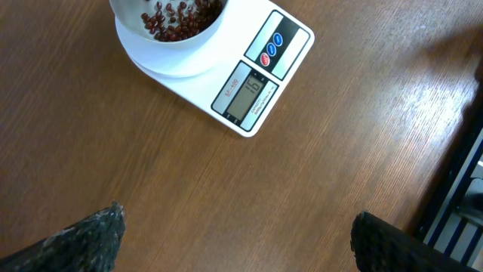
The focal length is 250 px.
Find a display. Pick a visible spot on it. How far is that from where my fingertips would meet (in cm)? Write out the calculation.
Where the fingertips would meet: pixel (239, 223), depth ≈ 9.5 cm
Display: pixel (252, 87), depth ≈ 29.2 cm
Ahead = object depth - fingertip depth = 29.2 - 9.5 = 19.7 cm
Right of the fingertips ≈ 1.3 cm
Down from the fingertips ≈ -9.2 cm
Distance = √(ahead² + right² + down²) = √(19.7² + 1.3² + (-9.2)²) = 21.8 cm
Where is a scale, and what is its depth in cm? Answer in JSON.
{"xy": [230, 74], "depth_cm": 28.9}
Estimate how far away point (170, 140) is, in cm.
30.9
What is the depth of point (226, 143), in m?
0.307
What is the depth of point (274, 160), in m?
0.305
